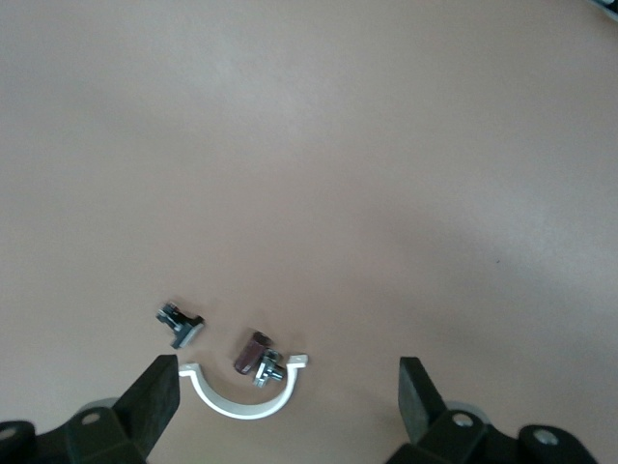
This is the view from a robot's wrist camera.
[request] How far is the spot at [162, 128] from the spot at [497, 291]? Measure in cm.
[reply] About 51.5 cm
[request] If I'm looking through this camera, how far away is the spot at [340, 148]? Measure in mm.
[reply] About 496 mm
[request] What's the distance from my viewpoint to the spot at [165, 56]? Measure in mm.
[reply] About 493 mm
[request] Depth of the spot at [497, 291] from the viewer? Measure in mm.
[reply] About 515 mm
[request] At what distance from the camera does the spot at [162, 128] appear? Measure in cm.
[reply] About 51.5 cm
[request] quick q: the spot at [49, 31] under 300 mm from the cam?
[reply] No
